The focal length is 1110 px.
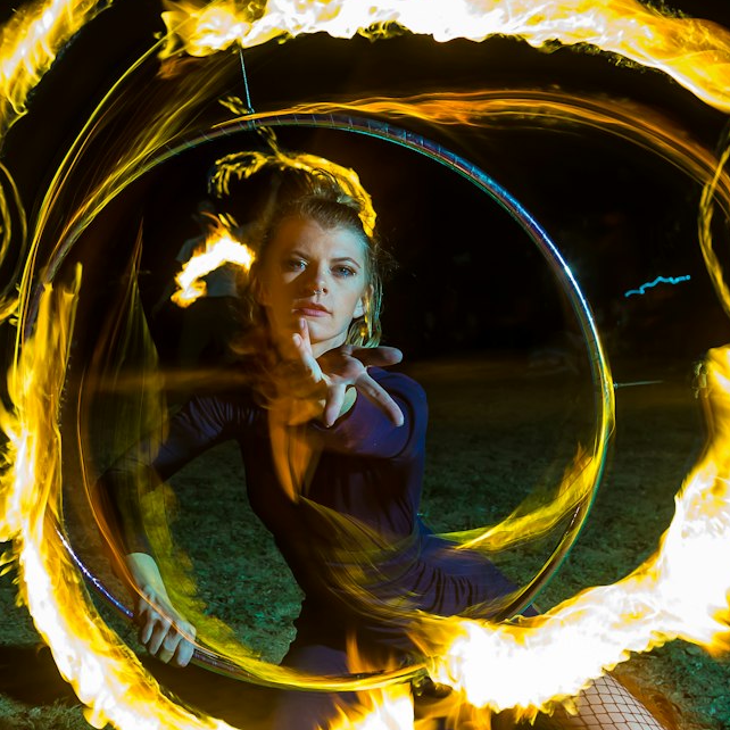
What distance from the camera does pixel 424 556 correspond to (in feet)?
9.62

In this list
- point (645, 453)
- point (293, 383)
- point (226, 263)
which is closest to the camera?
point (293, 383)

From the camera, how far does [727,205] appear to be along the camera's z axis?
4774 millimetres

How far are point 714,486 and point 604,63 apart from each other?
1.75 meters

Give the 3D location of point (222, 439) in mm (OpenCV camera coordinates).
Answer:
(-370, 192, 2884)

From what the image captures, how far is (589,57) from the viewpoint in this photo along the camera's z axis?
3787 mm

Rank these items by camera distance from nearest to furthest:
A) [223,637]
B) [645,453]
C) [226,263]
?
1. [223,637]
2. [226,263]
3. [645,453]

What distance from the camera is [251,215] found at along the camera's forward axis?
11.3 ft

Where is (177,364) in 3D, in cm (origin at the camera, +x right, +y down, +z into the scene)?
(-183, -1, 1086)

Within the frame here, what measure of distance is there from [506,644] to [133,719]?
0.91 meters

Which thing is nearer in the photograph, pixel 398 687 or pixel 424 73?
pixel 398 687

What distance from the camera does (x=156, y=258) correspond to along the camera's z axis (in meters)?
7.99

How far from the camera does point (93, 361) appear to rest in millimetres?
3575

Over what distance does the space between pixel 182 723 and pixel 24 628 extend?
5.53 ft

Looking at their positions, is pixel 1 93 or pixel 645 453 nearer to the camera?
pixel 1 93

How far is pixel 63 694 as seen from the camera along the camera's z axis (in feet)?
11.3

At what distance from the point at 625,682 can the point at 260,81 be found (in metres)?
3.45

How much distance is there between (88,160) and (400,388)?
109cm

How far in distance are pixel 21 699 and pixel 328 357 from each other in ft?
5.00

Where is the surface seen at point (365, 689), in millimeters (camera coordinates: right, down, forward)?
(0, 806, 2805)

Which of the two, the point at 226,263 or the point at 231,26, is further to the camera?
the point at 226,263

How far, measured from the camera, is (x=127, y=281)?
11.8 feet

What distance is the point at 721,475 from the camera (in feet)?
9.37
